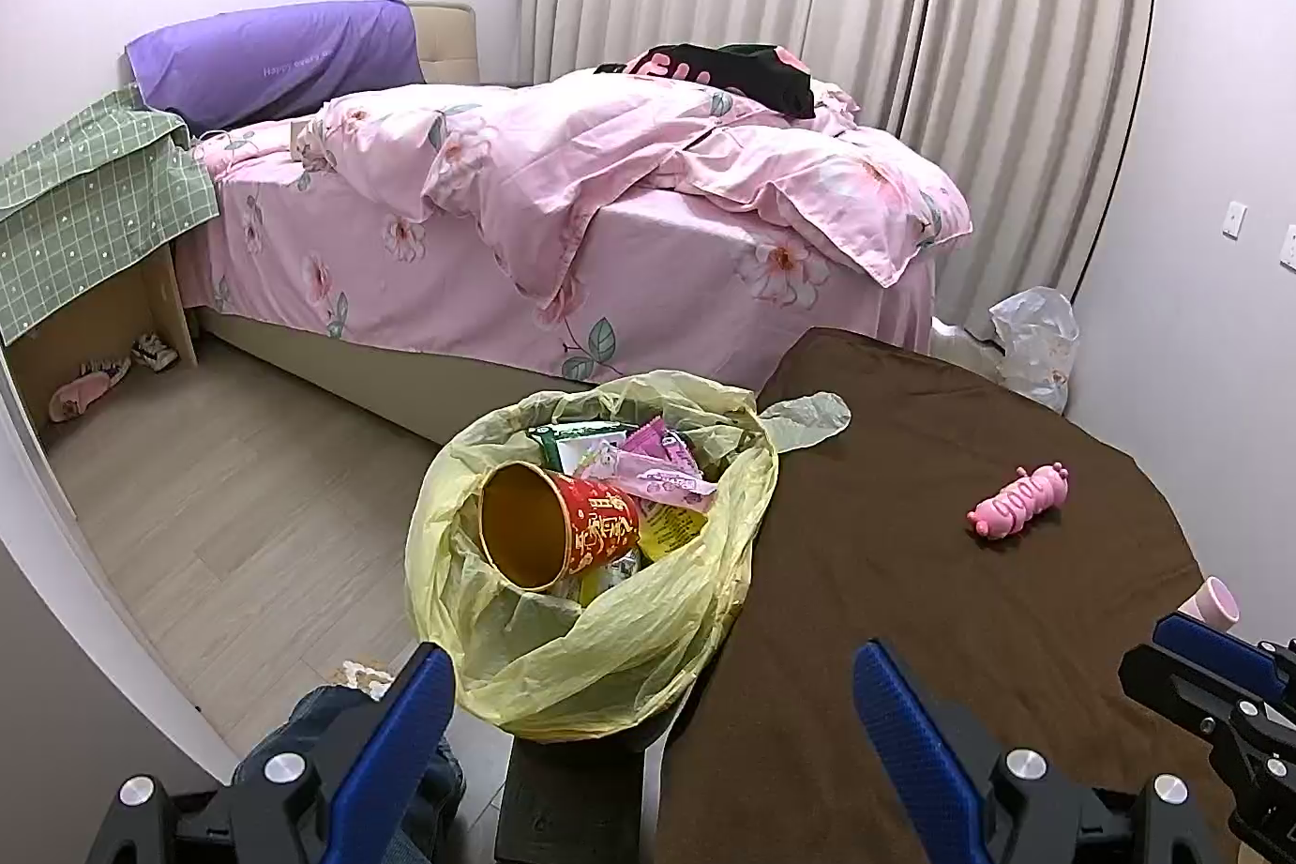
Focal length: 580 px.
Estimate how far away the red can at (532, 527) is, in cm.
34.5
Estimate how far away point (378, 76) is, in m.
1.50
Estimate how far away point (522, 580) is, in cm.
31.8
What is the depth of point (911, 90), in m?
1.61
